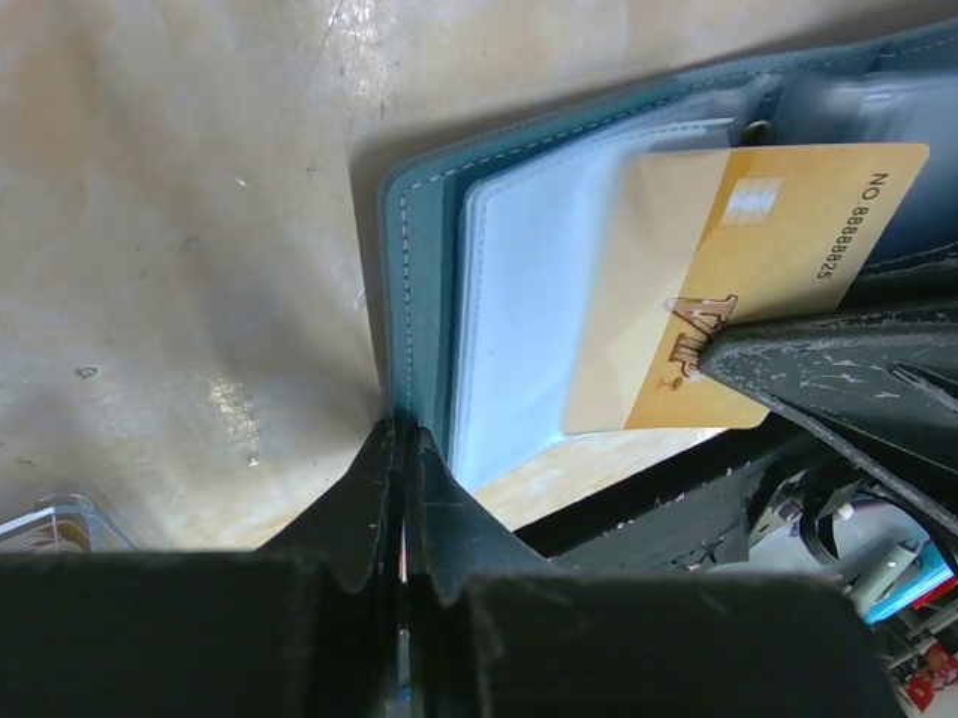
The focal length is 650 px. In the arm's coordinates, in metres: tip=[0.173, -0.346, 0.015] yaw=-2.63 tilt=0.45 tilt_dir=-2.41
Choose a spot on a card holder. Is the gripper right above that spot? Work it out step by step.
Card holder: pixel (948, 111)
Where the gripper would land: (393, 429)
Gap right in the image ~ 0.096 m
Gap up in the image ~ 0.070 m
Image right, in the arm's axes = (cos(yaw), sin(yaw)) = (cos(-2.63), sin(-2.63)) = (-0.872, -0.490)
Image up, in the arm's axes = (-sin(yaw), cos(yaw)) = (0.490, -0.872)
Move = gap right * image right + gap up * image up = 0.096 * (-0.872, -0.490) + 0.070 * (0.490, -0.872) = (-0.049, -0.108) m
Target = tip + move = (0.173, -0.346) + (-0.049, -0.108) = (0.124, -0.454) m
Length of the move = sqrt((-0.049)**2 + (-0.108)**2) = 0.119 m
Lined up (within 0.02 m)? 0.119 >= 0.02, so no
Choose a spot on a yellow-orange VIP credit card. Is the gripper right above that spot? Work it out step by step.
Yellow-orange VIP credit card: pixel (807, 198)
Where the gripper would land: (393, 429)
Gap right in the image ~ 0.075 m
Gap up in the image ~ 0.056 m
Image right, in the arm's axes = (cos(yaw), sin(yaw)) = (cos(-2.63), sin(-2.63)) = (-0.872, -0.490)
Image up, in the arm's axes = (-sin(yaw), cos(yaw)) = (0.490, -0.872)
Move = gap right * image right + gap up * image up = 0.075 * (-0.872, -0.490) + 0.056 * (0.490, -0.872) = (-0.038, -0.086) m
Target = tip + move = (0.173, -0.346) + (-0.038, -0.086) = (0.135, -0.432) m
Length of the move = sqrt((-0.038)**2 + (-0.086)**2) = 0.094 m
Lined up (within 0.02 m)? 0.094 >= 0.02, so no
